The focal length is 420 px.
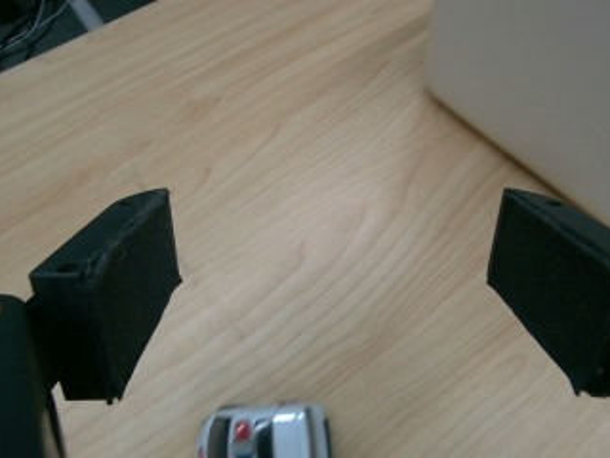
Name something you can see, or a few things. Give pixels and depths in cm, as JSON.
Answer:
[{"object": "bin wall", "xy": [593, 105], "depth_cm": 19.8}]

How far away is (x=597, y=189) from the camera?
0.22m

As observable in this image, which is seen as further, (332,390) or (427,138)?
(427,138)

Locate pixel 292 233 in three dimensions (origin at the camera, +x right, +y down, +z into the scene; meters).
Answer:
(-0.008, 0.003, 0.272)

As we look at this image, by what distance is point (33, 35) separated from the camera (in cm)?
169.2

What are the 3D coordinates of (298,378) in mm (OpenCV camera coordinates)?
(-4, 81, 224)

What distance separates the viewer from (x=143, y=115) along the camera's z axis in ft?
1.14

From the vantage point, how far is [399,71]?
1.125 feet

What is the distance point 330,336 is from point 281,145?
15.0 cm

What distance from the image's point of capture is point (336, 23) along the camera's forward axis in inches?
15.27

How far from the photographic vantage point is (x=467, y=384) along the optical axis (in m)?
0.21

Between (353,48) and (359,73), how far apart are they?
0.112ft

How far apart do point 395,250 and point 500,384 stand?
0.303 feet

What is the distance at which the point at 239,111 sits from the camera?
1.110 ft

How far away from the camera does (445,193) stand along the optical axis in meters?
0.28

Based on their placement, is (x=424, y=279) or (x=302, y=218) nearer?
(x=424, y=279)

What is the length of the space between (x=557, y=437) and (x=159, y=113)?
34.8 centimetres

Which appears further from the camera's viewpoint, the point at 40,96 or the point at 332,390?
the point at 40,96
